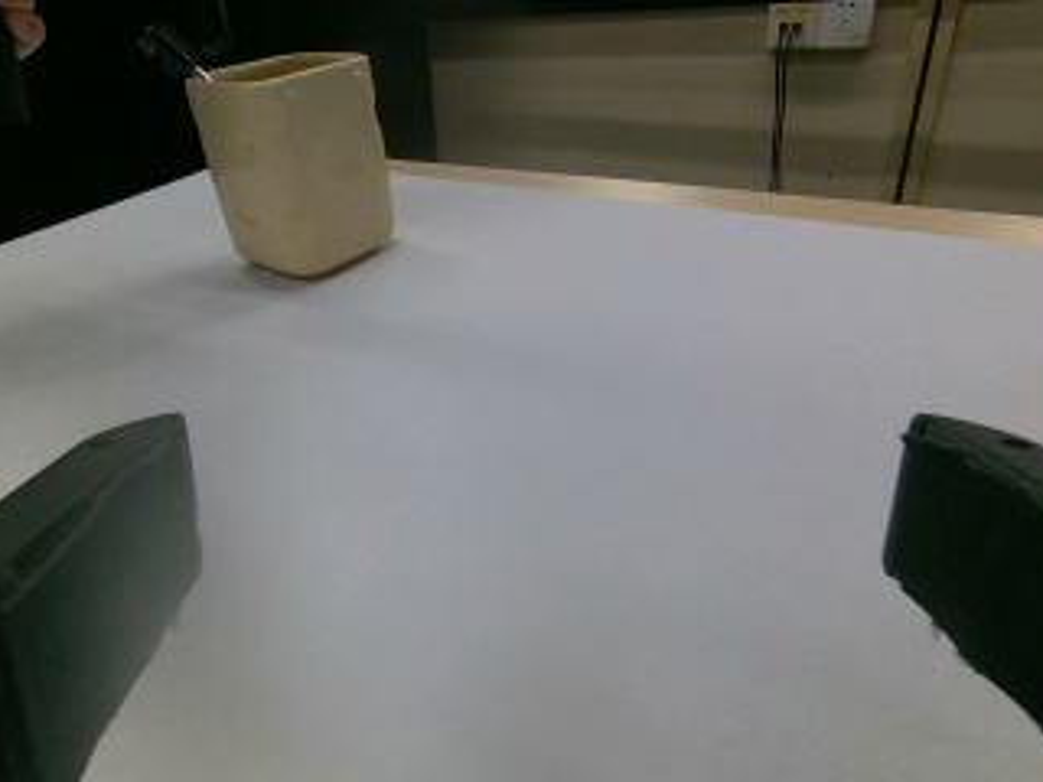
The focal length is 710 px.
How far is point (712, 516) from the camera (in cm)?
21.6
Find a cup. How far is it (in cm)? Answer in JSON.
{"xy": [285, 122], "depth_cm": 35.8}
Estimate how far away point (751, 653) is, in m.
0.175
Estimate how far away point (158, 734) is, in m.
0.175
